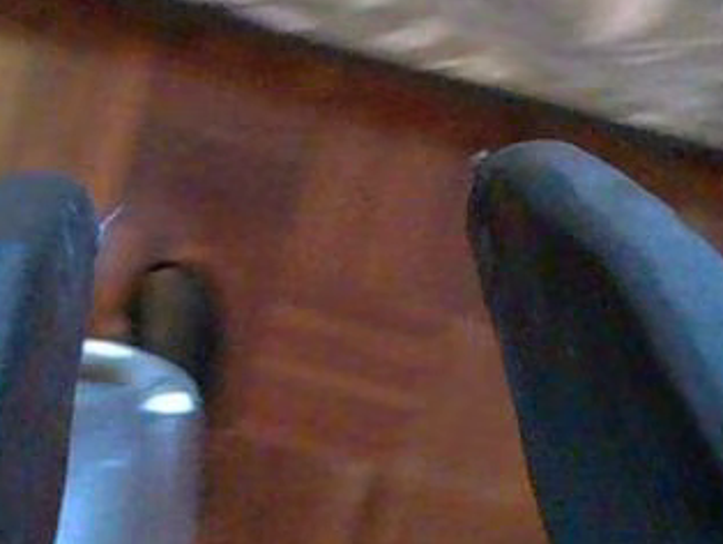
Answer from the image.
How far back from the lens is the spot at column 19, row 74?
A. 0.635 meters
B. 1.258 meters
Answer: A.
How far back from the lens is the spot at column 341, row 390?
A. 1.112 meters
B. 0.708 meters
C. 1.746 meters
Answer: B.
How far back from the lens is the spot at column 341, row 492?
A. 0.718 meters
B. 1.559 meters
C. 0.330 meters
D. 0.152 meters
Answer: A.
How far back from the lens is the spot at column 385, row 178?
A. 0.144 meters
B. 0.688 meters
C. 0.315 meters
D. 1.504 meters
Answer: B.
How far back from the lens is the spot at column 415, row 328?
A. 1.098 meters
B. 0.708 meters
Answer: B.
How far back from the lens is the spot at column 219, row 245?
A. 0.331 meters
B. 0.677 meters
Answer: B.
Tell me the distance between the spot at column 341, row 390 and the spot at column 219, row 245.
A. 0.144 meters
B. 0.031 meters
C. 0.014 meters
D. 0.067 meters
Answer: A.
